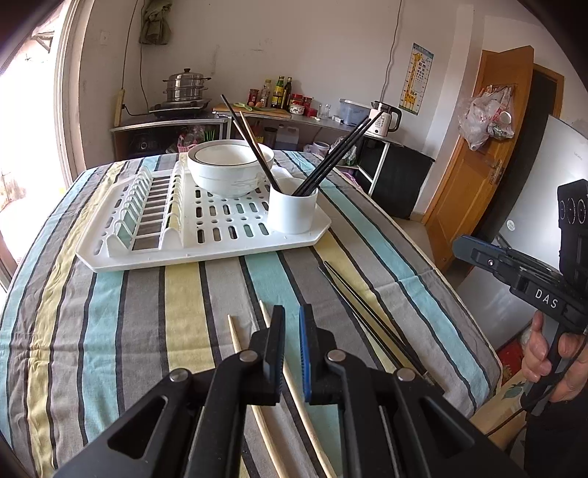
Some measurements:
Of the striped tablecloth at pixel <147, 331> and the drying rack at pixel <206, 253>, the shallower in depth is the striped tablecloth.
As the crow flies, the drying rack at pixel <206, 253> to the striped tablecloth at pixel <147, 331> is 12 centimetres.
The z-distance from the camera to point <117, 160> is 101 centimetres.
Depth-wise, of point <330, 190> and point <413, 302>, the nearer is point <413, 302>.
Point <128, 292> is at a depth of 21 centimetres.
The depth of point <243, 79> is 121 centimetres.
